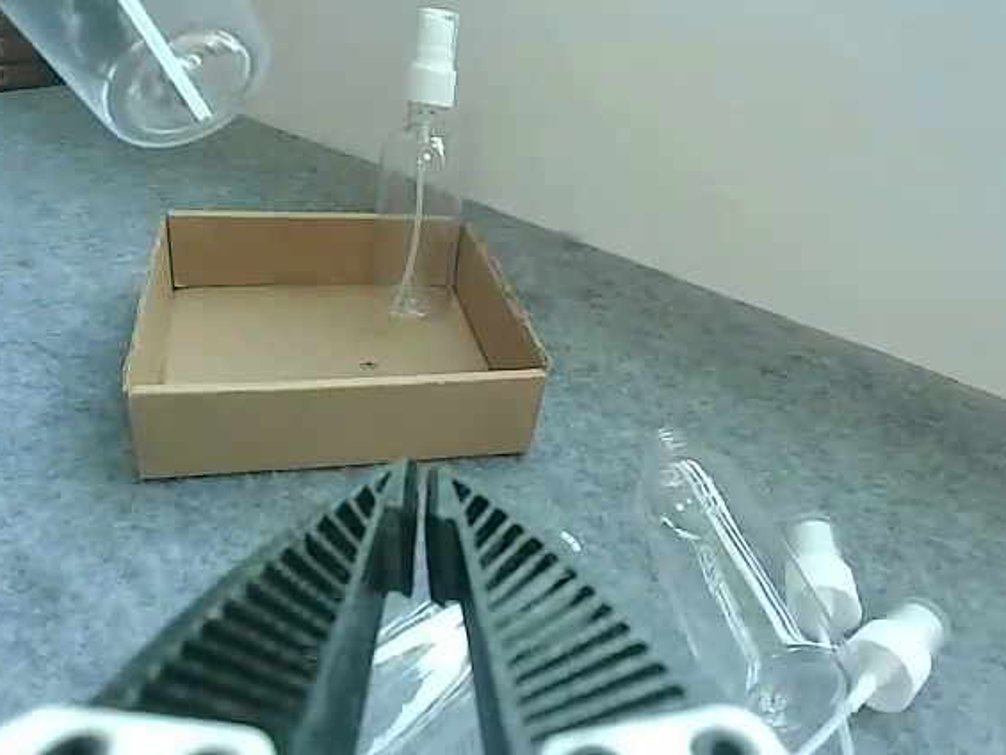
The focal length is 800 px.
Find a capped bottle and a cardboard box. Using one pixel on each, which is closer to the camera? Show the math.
Capped bottle: at (157, 43), depth ≈ 15.3 cm
Cardboard box: at (335, 419), depth ≈ 29.4 cm
Depths: 15.3 < 29.4
Closer to the camera: capped bottle
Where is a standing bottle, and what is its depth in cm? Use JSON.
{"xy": [419, 202], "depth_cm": 37.6}
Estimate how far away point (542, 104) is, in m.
0.49
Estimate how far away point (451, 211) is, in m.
0.39
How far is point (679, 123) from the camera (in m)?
0.45
